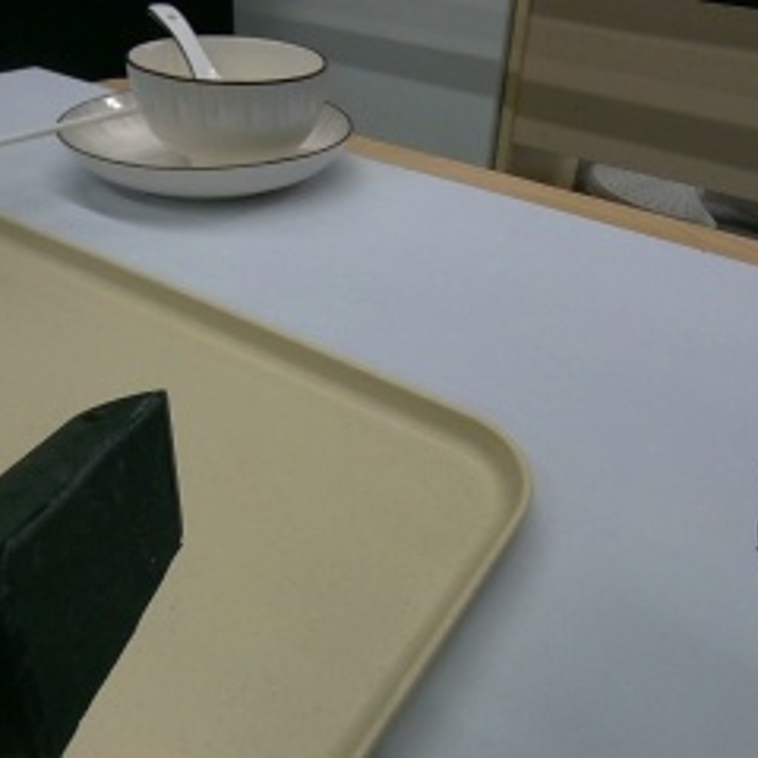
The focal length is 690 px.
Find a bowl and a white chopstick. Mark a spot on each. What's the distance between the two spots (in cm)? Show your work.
Bowl: at (241, 118), depth ≈ 36.9 cm
White chopstick: at (118, 112), depth ≈ 44.4 cm
Difference in the image plane ≈ 10.4 cm
Depth difference = 44.4 − 36.9 = 7.5 cm
Distance = √(difference in the image plane² + depth difference²) = √(10.4² + 7.5²) = 12.8 cm
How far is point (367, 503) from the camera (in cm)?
21.6
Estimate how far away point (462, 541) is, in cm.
20.7
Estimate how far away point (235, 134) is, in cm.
37.6
